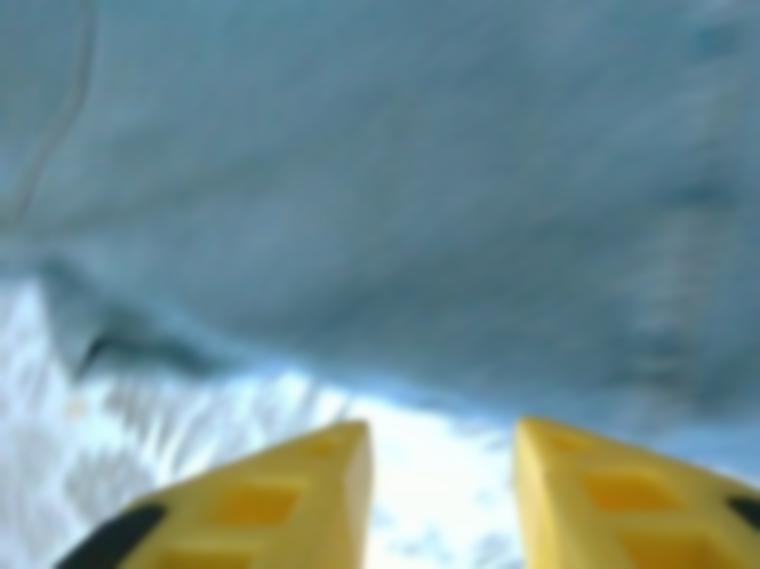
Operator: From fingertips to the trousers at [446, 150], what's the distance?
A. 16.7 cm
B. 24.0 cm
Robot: A
